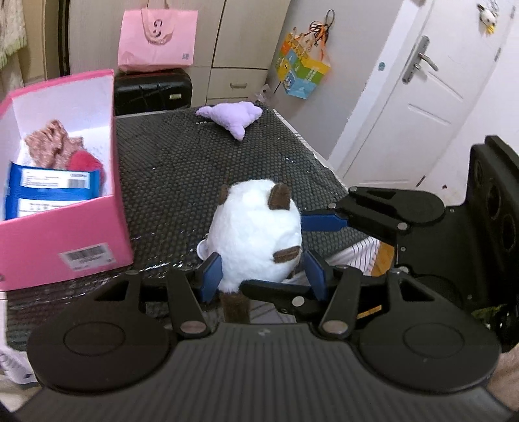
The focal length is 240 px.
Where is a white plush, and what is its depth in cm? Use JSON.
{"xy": [247, 232], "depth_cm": 15.3}
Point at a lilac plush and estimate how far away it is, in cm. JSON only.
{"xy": [235, 116], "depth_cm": 41.2}
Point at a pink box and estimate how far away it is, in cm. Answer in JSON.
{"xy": [81, 93], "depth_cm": 28.3}
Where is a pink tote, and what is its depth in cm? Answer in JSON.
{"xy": [157, 38], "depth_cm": 73.1}
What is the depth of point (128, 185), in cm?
29.5
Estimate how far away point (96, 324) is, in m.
0.05
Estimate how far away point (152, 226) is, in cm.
26.7
